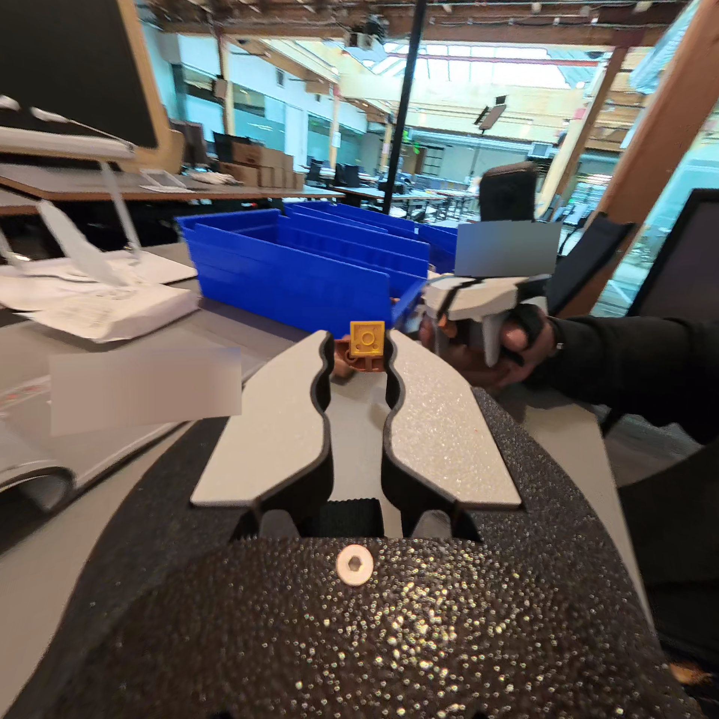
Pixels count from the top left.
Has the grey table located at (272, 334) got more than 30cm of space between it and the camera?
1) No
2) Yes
2) Yes
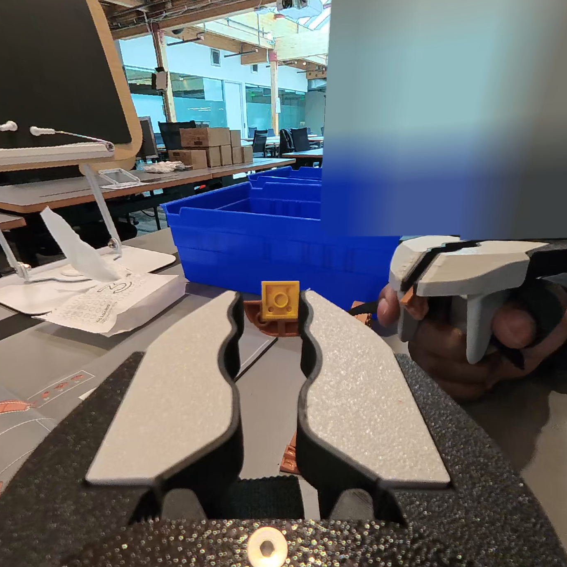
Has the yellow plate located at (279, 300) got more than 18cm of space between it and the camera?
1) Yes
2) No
2) No
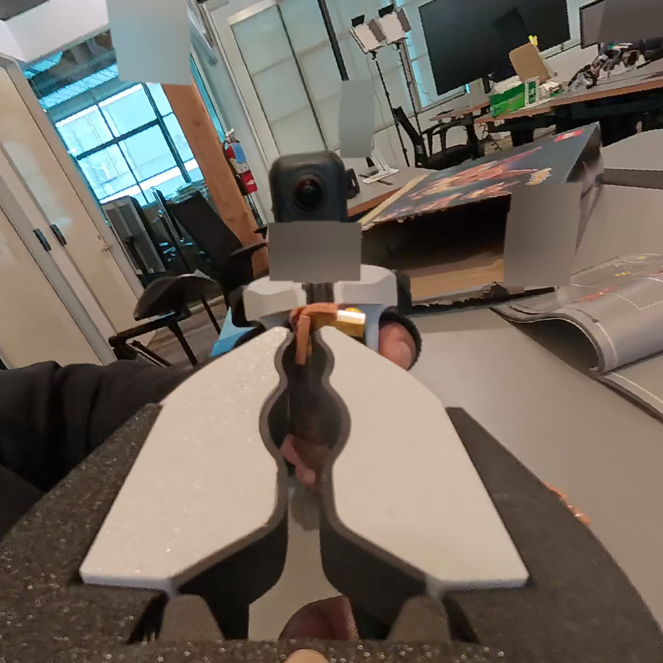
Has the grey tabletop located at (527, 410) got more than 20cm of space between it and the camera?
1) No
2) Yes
2) Yes
